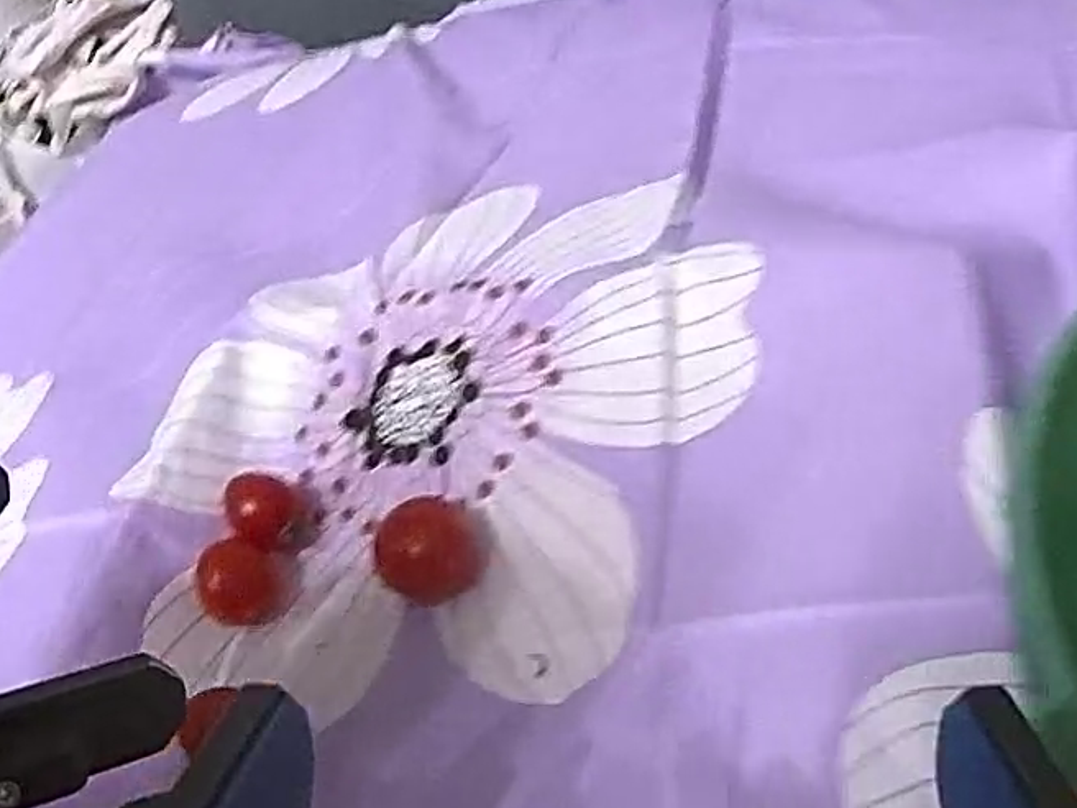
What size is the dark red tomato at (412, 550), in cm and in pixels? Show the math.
Real size: about 3.3 cm
Opposite edges: (373, 550), (483, 550)
Size in the image = 483 - 373 = 110 px
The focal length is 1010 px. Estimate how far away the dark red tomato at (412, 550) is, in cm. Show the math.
Distance from the camera = focal length * real size / size in the image = 1010 * 3.3 / 110 = 30.3 cm
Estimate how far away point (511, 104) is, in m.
0.505
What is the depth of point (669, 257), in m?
0.334
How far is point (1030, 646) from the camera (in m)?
0.159
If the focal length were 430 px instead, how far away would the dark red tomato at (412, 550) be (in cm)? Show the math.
Distance from the camera = focal length * real size / size in the image = 430 * 3.3 / 110 = 12.9 cm
